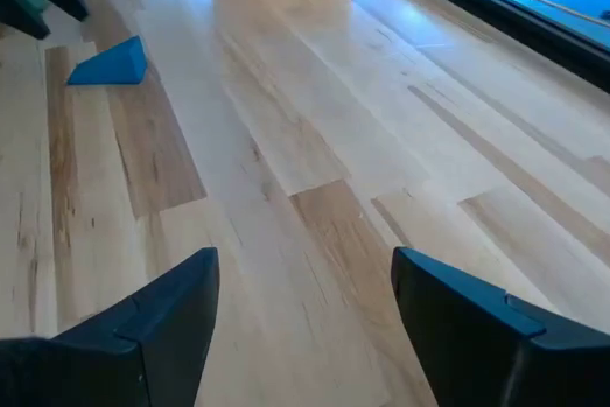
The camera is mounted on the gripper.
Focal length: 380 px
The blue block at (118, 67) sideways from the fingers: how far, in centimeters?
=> 13.5 centimeters to the left
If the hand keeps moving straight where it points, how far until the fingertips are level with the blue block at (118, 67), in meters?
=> 0.221 meters
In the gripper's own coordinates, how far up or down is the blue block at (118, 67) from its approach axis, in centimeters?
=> 4.9 centimeters up
